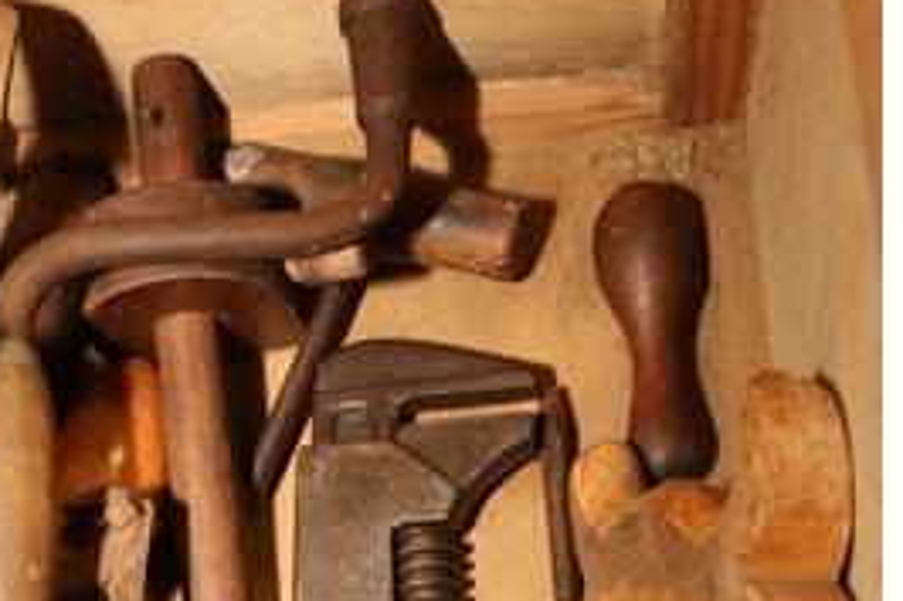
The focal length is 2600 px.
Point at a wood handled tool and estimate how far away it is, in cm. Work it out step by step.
Pixel: (660, 320)
Edge pixels: (643, 181), (677, 477)
Apparent size = sqrt((677 - 643)^2 + (477 - 181)^2) = 298 px
True size ≈ 8.3 cm
Depth = focal length * true size / apparent size = 2600 * 8.3 / 298 = 72.4 cm
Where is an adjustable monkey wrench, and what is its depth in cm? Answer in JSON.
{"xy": [395, 592], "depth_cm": 71.2}
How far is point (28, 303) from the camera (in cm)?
70.4
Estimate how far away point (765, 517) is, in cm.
59.5
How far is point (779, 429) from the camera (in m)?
0.595
